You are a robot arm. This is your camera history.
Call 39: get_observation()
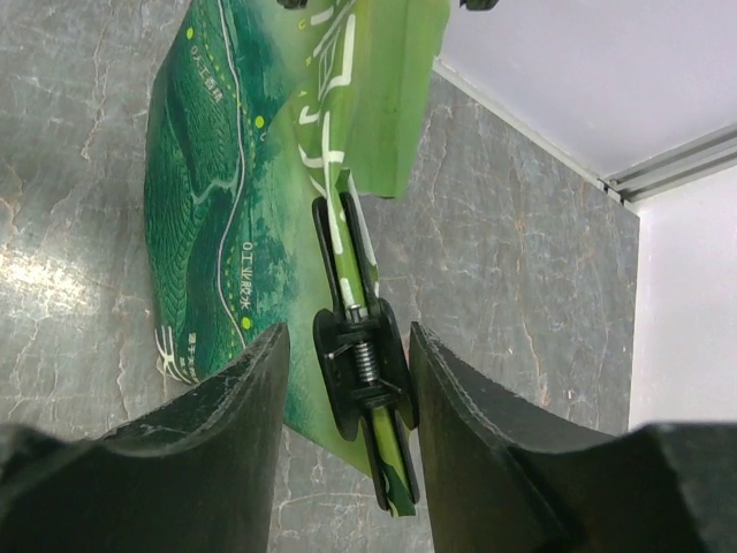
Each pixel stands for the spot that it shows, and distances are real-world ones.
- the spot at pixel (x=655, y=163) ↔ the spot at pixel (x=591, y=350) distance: 0.255 m
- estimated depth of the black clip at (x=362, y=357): 0.143 m
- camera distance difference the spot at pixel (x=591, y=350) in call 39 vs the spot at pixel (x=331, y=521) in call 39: 0.165 m
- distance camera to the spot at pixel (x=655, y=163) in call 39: 0.582 m
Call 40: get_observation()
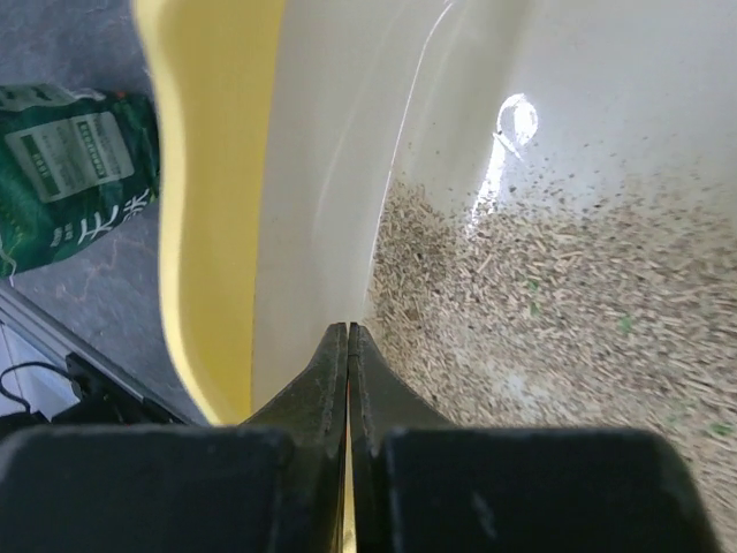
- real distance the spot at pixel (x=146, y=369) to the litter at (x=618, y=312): 0.462 m
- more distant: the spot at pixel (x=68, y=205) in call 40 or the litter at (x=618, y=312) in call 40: The spot at pixel (x=68, y=205) in call 40
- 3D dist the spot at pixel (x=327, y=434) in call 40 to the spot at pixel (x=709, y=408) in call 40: 0.214 m
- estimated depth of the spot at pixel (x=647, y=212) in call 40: 0.205 m
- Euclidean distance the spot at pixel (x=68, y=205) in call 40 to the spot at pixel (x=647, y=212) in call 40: 0.337 m
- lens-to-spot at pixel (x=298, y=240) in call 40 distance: 0.320 m
